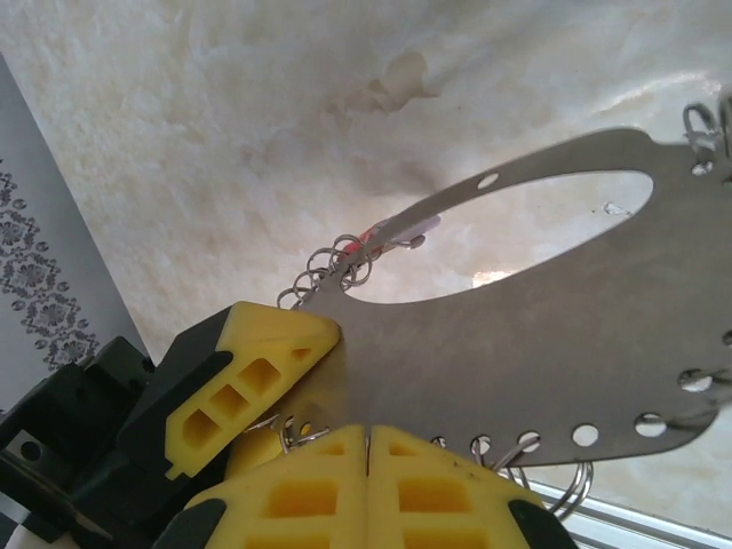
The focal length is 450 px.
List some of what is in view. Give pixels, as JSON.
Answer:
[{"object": "keyring", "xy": [549, 332]}]

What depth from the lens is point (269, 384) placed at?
0.142m

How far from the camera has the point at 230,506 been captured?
0.062 m

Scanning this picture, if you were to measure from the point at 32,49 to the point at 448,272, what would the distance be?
50.4cm

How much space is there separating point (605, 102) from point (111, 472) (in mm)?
230

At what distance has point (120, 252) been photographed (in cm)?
56.0

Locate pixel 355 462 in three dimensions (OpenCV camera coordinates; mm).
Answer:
(-2, 30, 74)

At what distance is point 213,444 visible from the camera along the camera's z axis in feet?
0.441

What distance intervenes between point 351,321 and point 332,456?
0.090 meters

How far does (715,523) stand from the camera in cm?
25.0

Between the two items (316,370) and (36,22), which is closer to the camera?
(316,370)

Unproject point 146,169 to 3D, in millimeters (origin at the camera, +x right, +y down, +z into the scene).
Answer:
(-216, -108, 441)

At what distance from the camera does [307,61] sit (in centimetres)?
27.6

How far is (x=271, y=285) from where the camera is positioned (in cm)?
39.9

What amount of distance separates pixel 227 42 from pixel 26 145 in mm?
445

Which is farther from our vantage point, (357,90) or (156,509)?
(357,90)

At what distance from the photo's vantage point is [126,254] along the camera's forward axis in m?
0.552

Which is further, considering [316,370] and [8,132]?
[8,132]
